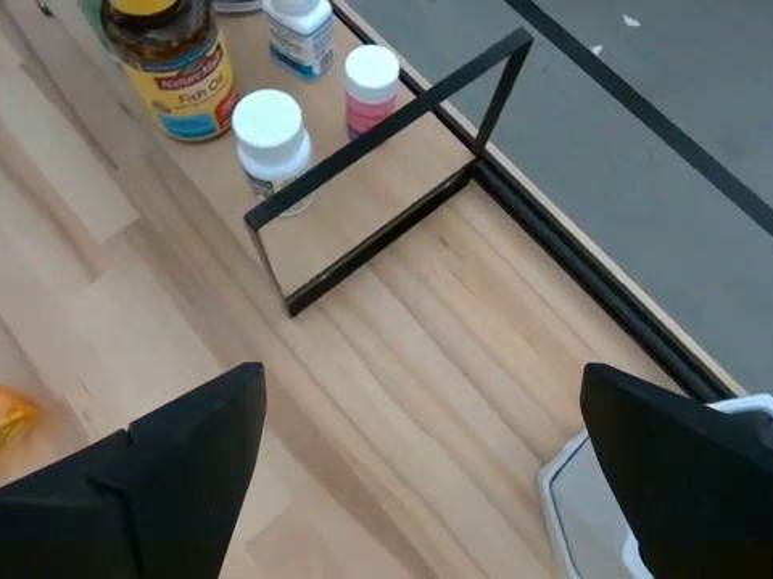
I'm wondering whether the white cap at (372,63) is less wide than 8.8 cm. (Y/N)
Y.
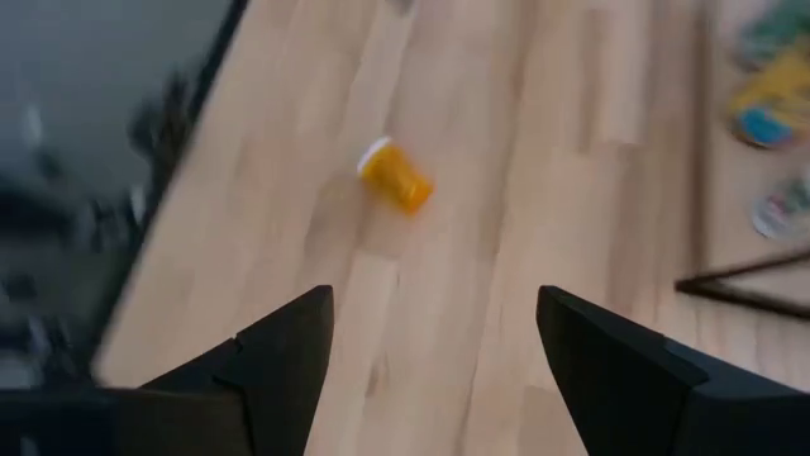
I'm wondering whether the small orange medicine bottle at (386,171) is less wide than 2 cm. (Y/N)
N.
